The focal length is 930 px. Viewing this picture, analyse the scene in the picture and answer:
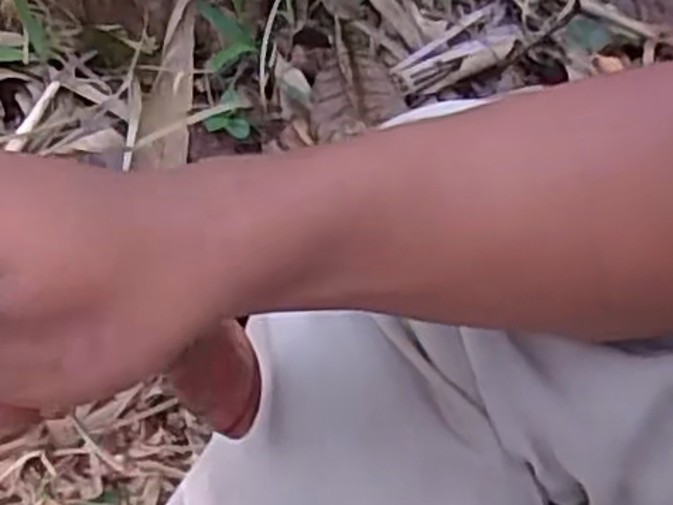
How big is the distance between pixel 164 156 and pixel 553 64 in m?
0.313

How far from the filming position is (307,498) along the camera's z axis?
36.5 cm

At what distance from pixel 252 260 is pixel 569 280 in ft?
0.378

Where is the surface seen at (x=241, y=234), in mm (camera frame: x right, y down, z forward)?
(-25, -5, 242)

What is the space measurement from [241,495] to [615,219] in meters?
0.176

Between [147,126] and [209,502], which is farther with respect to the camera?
[147,126]

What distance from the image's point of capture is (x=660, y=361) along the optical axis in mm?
355

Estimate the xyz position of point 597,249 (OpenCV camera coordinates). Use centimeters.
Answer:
(8.0, -0.2, 31.4)

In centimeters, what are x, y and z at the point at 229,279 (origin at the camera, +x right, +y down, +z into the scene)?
(-2.8, 0.7, 24.1)

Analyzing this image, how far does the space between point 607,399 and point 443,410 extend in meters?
0.055

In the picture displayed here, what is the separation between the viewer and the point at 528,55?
738 mm

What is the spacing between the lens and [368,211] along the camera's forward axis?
26.2cm

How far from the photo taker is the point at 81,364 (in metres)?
0.216

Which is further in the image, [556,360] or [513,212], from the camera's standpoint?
[556,360]

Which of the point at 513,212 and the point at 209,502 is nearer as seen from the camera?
the point at 513,212

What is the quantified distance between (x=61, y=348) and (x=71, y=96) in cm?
45.4

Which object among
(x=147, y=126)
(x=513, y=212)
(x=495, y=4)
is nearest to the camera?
(x=513, y=212)

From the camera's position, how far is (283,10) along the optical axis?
0.680 meters

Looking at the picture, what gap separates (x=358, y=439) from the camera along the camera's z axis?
363 mm

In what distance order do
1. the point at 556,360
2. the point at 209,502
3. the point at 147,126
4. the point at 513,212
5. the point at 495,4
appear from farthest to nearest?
the point at 495,4 > the point at 147,126 > the point at 209,502 > the point at 556,360 > the point at 513,212

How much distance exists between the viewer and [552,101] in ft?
1.087

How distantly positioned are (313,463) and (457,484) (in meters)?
0.052

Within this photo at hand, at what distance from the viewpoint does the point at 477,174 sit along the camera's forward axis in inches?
11.71
